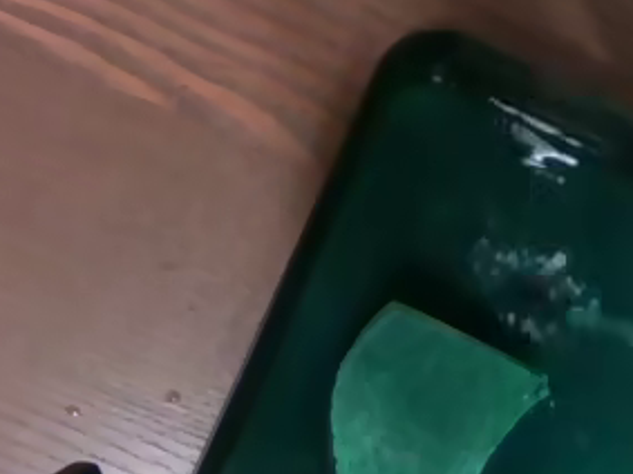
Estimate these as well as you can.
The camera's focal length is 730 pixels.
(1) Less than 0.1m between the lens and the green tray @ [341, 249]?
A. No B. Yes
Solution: A.
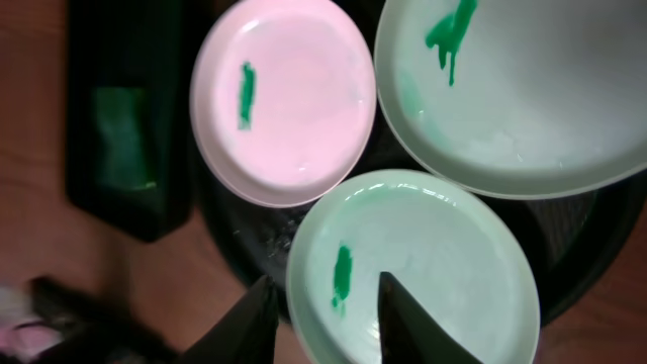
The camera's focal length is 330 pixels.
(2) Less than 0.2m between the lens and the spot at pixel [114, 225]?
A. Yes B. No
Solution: B.
